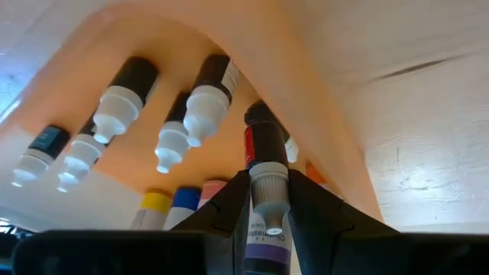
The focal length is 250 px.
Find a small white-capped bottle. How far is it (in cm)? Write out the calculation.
Pixel: (209, 100)
Edges: (191, 93), (227, 108)
Size in the image = √((227 − 191)² + (108 − 93)²) = 39 px
True size ≈ 1.7 cm
Distance = focal length × true size ÷ size in the image = 250 × 1.7 ÷ 39 = 10.9 cm
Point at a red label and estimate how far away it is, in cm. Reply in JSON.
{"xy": [248, 133], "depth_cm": 11.4}
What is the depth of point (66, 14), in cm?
11.9
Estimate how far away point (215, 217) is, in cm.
6.5
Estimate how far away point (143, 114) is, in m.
0.171
